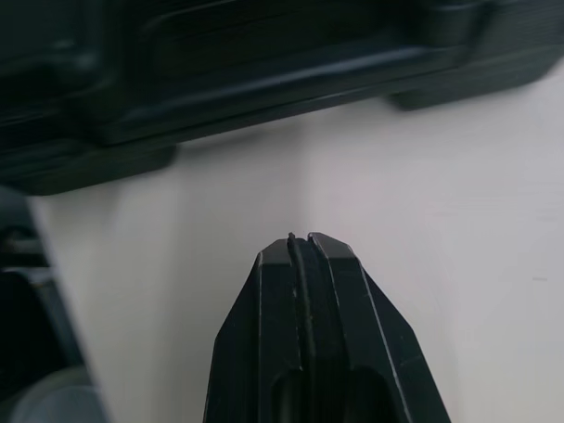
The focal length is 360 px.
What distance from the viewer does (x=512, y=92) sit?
4.55 inches

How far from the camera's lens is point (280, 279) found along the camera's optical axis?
0.067 m

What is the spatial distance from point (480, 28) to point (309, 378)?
0.104 meters

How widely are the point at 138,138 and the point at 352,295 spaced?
0.086 metres

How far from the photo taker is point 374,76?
0.109 metres

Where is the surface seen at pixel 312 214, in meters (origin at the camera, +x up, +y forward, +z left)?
(-0.001, 0.112, -0.009)

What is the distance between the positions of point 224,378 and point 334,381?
0.018 metres

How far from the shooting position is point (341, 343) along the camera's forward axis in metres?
0.057

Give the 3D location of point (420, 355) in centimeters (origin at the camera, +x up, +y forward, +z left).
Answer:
(-2.5, 6.4, -2.4)

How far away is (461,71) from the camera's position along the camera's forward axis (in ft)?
0.368

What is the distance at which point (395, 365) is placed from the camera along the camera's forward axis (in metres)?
0.060

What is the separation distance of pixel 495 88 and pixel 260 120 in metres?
0.077

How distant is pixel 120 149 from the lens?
0.117 meters

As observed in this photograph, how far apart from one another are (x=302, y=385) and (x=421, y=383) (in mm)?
20

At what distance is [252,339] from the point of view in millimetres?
60

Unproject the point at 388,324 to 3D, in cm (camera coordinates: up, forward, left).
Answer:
(-2.0, 6.5, -1.9)

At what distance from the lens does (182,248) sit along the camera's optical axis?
0.117 metres

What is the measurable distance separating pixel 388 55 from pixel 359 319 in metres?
0.080
